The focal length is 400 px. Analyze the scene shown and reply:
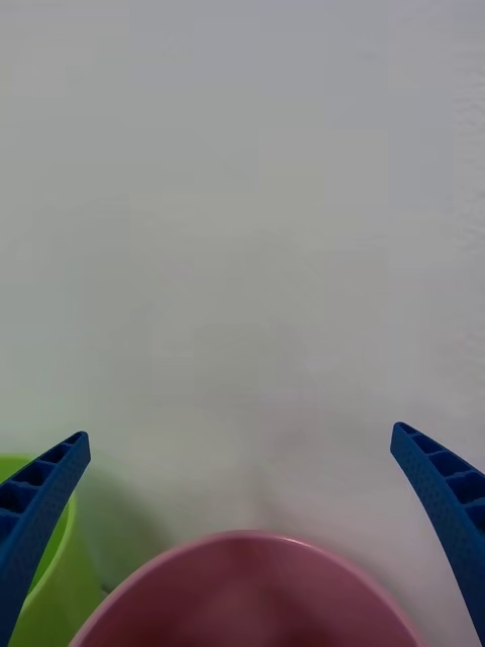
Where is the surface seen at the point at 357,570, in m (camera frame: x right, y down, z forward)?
(0.058, 0.120, 0.193)

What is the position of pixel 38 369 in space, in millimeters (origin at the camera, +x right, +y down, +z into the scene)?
(-146, 31, 289)

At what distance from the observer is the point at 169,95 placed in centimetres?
18.9

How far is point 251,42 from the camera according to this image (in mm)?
167

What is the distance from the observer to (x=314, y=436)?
8.27 inches

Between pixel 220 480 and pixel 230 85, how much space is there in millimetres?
222

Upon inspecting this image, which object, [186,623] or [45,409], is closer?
[186,623]

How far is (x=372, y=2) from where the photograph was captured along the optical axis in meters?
0.146

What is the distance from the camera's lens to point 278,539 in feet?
0.694

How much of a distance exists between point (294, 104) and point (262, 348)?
0.113 m

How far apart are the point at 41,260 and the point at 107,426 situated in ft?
0.399

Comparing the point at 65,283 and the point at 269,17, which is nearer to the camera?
the point at 269,17

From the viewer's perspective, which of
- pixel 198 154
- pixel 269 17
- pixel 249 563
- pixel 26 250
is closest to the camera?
pixel 269 17

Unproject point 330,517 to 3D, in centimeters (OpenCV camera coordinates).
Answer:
(5.4, 11.0, 22.8)

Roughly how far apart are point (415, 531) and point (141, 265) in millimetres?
206

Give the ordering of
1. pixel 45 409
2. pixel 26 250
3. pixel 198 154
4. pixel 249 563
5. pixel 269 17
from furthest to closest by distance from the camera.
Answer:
pixel 45 409, pixel 26 250, pixel 249 563, pixel 198 154, pixel 269 17

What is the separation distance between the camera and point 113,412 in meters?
0.273

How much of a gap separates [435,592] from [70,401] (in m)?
0.261

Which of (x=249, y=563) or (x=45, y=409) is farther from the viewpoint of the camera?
(x=45, y=409)

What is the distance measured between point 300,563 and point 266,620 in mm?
52

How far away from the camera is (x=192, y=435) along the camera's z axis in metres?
0.249

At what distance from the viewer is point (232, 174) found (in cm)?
18.7

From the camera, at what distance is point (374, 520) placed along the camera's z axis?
0.709ft
